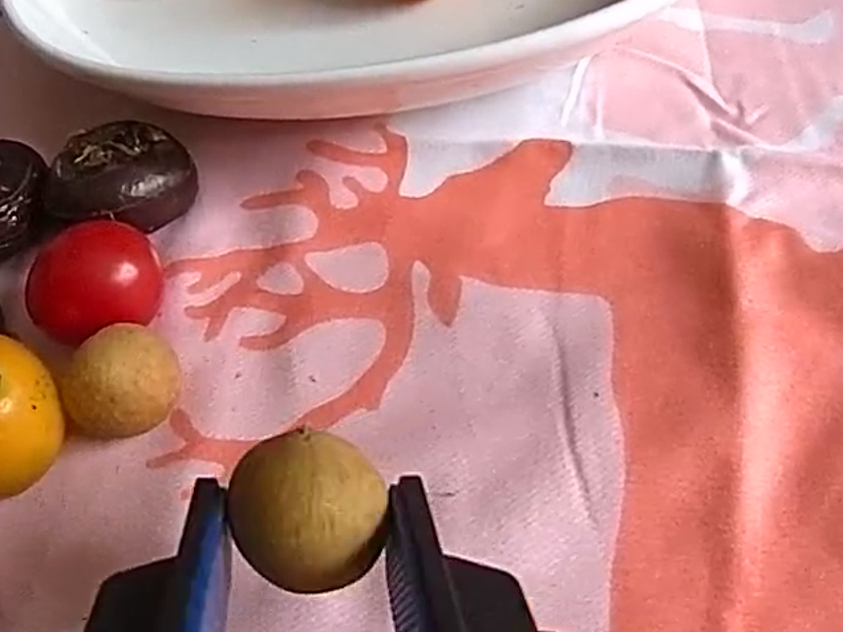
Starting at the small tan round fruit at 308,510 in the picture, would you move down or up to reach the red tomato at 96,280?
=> up
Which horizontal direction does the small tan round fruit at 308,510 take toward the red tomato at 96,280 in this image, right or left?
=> left
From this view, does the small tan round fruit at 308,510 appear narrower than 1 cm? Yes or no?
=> No
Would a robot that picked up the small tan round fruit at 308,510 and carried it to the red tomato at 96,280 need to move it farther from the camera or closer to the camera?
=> farther
